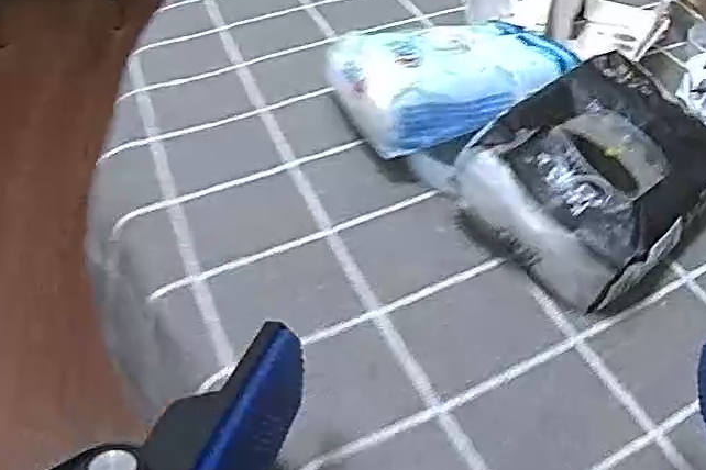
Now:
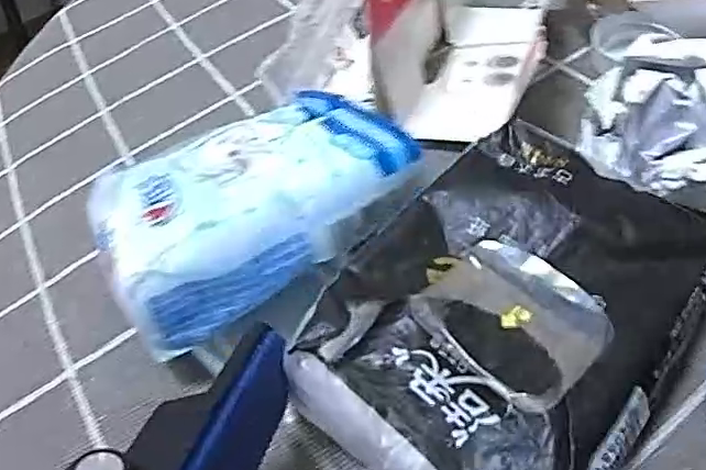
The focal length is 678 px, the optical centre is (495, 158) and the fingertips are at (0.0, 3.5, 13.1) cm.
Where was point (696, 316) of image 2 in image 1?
out of view
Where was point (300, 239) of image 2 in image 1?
[509, 95]
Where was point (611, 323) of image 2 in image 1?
[669, 164]
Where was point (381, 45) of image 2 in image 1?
out of view
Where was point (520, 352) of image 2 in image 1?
[615, 169]
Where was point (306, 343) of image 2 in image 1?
[486, 141]
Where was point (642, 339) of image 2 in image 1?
[687, 185]
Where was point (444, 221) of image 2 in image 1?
[575, 94]
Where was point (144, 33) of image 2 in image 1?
out of view
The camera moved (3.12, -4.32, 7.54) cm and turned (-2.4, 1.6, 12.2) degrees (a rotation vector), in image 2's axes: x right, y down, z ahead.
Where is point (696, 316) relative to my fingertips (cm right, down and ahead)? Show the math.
In image 1: out of view, so can't triangulate
Depth ≈ 12.7 cm
Right of the camera ≈ 4.0 cm
Down from the camera ≈ 3.1 cm
From the fingertips = (right, down, depth) − fingertips = (4.0, 3.1, 12.7) − (0.0, 3.5, 13.1) = (4.0, -0.4, -0.4) cm
If I closed now, would that point be between the fingertips? maybe
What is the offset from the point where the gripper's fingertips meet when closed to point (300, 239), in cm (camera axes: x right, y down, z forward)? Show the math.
In image 1: (509, 95)
Lens distortion: small
With the camera's turn undone = (509, 95) rotated by (2.4, -1.6, -12.2) degrees = (474, 67)
Parallax in x = 474 − 300 = 174 px
Pixels from centre = 474 − 495 = -21 px
Depth = (focal length × move right − pixels from centre × move ahead) ÷ parallax = (678 × 3.12 − (-21) × 7.54) ÷ 174 = (2115.36 − (-158.34)) ÷ 174 = 2273.7 ÷ 174 = 13.1 cm
Right of the camera = (x − centre x) × depth ÷ focal length = (300 − 495) × 13.1 ÷ 678 = -3.8 cm
Down from the camera = (y − centre y) × depth ÷ focal length = (239 − 158) × 13.1 ÷ 678 = 1.6 cm
From the fingertips = (right, down, depth) − fingertips = (-3.8, 1.6, 13.1) − (0.0, 3.5, 13.1) = (-3.8, -1.9, 0.0) cm
If I closed now, would that point be between the fingertips? maybe
